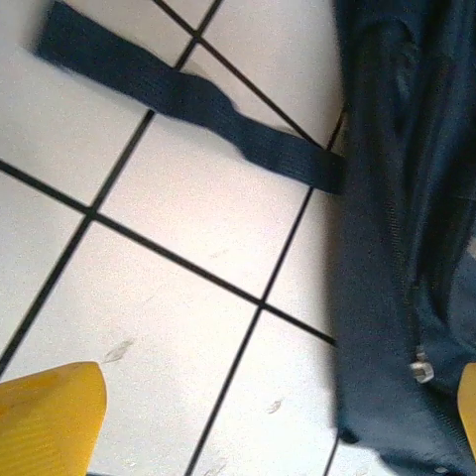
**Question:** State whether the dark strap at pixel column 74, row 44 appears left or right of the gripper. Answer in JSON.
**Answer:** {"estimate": "left"}

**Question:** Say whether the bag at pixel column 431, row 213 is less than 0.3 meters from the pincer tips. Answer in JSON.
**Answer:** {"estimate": true}

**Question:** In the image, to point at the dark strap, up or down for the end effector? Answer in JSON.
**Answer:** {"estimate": "up"}

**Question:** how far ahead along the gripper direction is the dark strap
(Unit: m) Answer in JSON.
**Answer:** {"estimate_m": 0.108}

